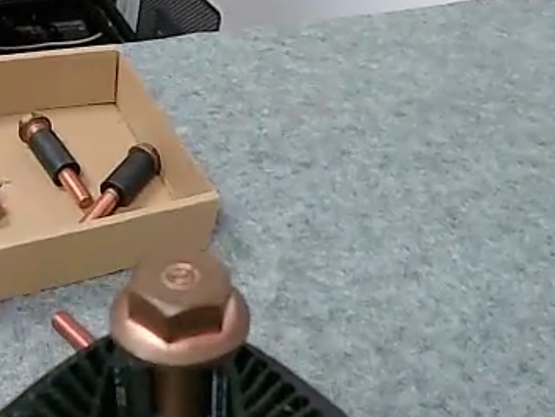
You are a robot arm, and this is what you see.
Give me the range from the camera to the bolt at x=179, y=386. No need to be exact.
Estimated at 5in.
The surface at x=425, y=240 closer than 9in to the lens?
no
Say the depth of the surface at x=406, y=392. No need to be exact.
Somewhere near 14in.
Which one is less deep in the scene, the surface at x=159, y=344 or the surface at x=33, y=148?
The surface at x=159, y=344 is the nearer one.
